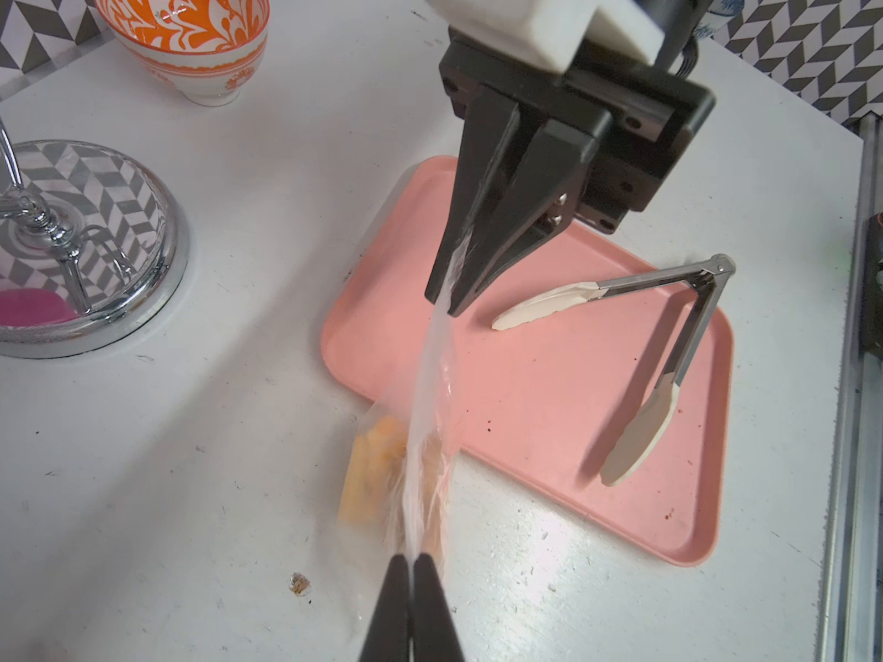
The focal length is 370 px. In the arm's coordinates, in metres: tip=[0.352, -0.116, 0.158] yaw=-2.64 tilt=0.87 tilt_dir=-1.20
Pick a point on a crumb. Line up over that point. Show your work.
Crumb: pixel (301, 583)
Going straight down, the gripper lands at: (355, 533)
Error right in the image ≈ -0.031 m
Error up in the image ≈ -0.025 m
Image right, in the arm's axes = (cos(yaw), sin(yaw)) = (cos(-2.64), sin(-2.64)) = (-0.877, -0.481)
Image up, in the arm's axes = (-sin(yaw), cos(yaw)) = (0.481, -0.877)
Move = error right * image right + error up * image up = -0.031 * (-0.877, -0.481) + (-0.025) * (0.481, -0.877) = (0.015, 0.037) m
New position = tip + move = (0.352, -0.116) + (0.015, 0.037) = (0.367, -0.079) m
Distance to move = sqrt(0.015^2 + 0.037^2) = 0.040 m
Already lined up (within 0.02 m)? 0.040 >= 0.02, so no
